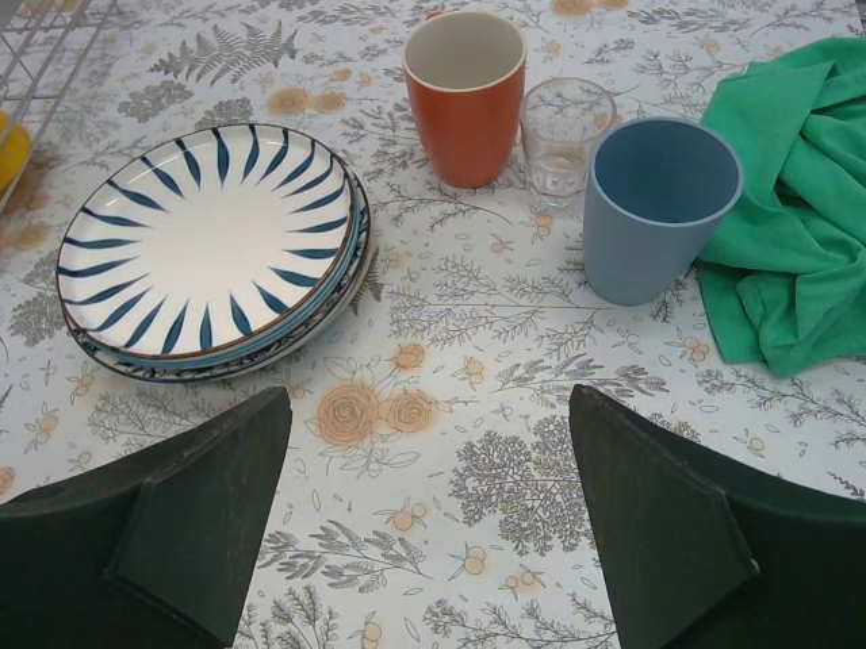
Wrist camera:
If someone said the orange mug is to the right of the light-blue cup in this photo, would they be right?
[A] yes
[B] no
Answer: [B] no
Which side of the light-blue cup, left or right from the camera's view, can a gripper come in from sideways with no risk of bumping the orange mug?
[A] right
[B] left
Answer: [A] right
